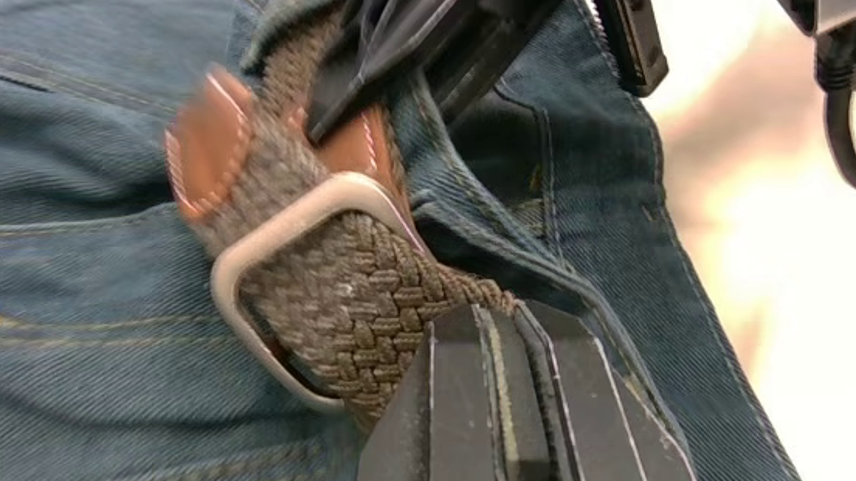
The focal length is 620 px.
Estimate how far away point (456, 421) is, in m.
0.07
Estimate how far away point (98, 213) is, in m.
0.17
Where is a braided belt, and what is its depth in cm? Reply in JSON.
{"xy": [331, 286], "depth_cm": 10.5}
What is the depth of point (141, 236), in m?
0.17
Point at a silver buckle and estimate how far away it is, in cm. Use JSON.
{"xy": [348, 193], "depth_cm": 10.1}
